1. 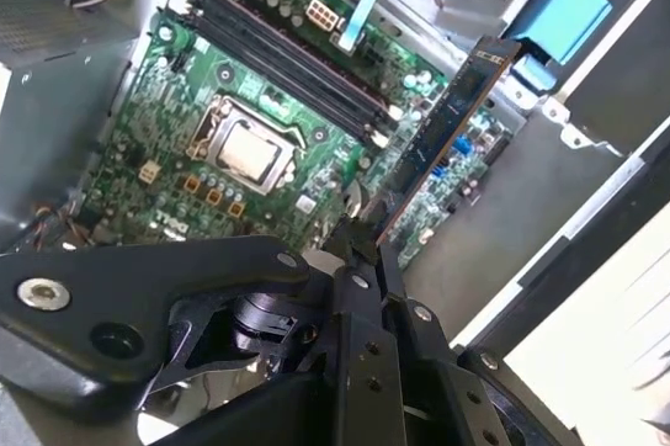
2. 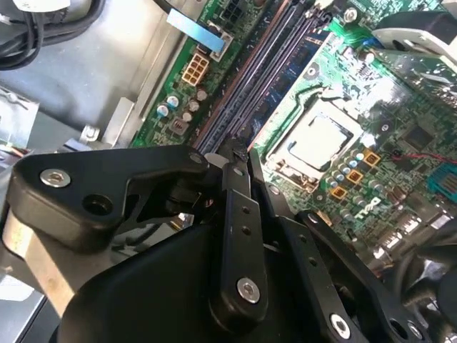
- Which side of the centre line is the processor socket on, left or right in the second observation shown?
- right
